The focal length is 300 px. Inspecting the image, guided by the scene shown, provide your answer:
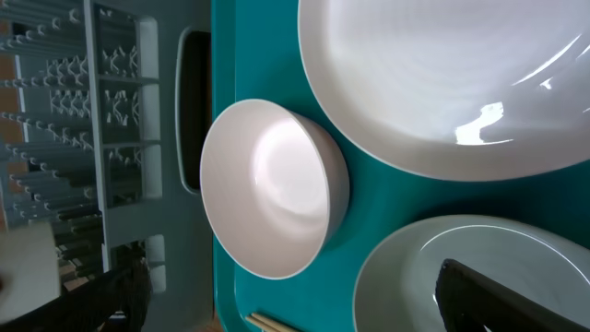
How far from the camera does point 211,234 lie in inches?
12.69

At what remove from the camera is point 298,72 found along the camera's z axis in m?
0.227

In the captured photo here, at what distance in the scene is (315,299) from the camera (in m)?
0.240

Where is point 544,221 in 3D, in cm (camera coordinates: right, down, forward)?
(12.4, 2.8, 14.5)

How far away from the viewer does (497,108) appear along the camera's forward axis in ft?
0.487

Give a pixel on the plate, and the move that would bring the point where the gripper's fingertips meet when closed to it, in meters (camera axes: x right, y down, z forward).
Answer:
(442, 83), offset (0.083, -0.080, 0.069)

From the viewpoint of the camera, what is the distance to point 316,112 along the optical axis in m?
0.221

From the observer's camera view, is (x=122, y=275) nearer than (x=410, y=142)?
Yes

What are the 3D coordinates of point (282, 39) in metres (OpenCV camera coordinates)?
(-0.008, -0.098, 0.233)

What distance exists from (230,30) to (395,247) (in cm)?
22.1

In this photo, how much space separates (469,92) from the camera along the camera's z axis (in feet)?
0.513

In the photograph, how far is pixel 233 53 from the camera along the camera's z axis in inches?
10.49

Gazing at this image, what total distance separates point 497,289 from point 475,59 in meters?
0.126

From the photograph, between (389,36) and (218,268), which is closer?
(389,36)

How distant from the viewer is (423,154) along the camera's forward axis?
0.164 metres

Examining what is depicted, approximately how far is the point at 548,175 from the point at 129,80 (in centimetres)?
28.4

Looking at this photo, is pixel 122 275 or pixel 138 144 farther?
pixel 138 144

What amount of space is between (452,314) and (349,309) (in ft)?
0.491
